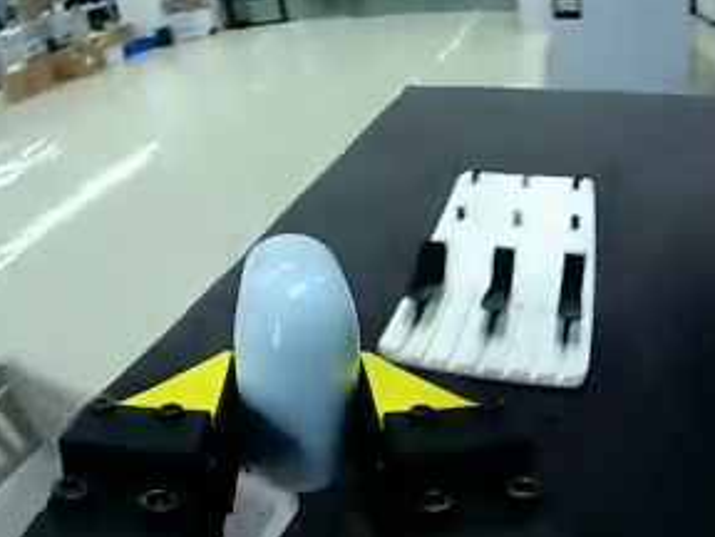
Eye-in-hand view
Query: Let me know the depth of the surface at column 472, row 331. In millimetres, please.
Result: approximately 407 millimetres
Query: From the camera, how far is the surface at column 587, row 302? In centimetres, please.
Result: approximately 41.1 centimetres
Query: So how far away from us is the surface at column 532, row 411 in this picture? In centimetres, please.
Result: approximately 33.7 centimetres
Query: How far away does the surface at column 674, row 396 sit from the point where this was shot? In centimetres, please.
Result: approximately 31.6 centimetres
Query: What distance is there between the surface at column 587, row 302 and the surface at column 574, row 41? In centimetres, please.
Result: approximately 245.0 centimetres
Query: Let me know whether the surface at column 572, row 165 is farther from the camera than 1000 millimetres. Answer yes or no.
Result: no
